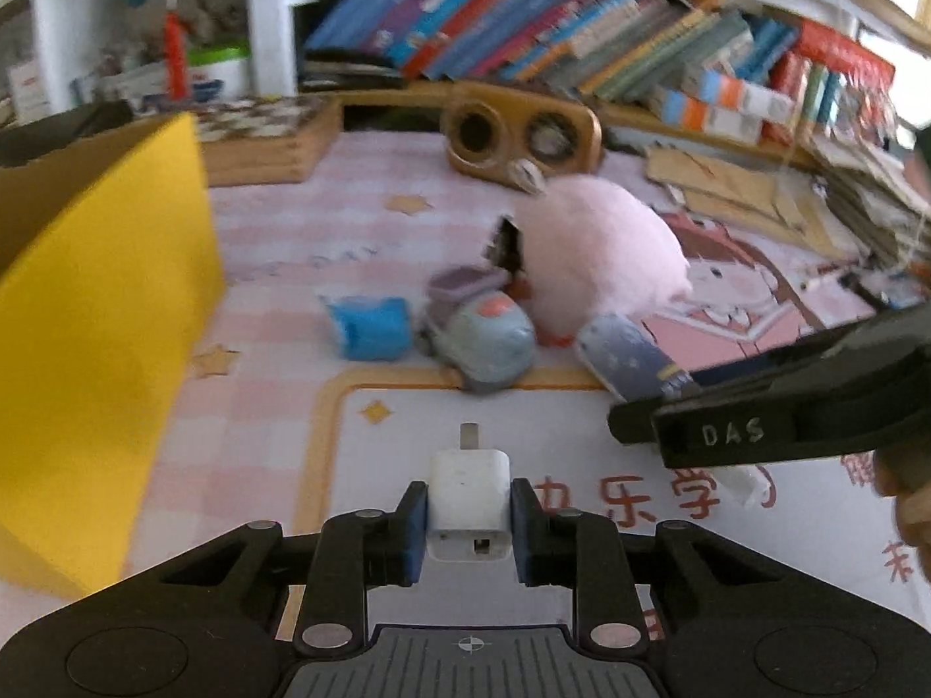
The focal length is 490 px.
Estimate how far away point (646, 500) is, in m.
0.204
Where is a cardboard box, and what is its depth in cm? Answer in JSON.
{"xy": [85, 273], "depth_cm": 13.8}
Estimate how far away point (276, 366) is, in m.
0.242
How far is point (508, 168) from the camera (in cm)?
38.7
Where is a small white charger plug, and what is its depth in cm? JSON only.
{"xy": [470, 481], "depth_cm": 13.5}
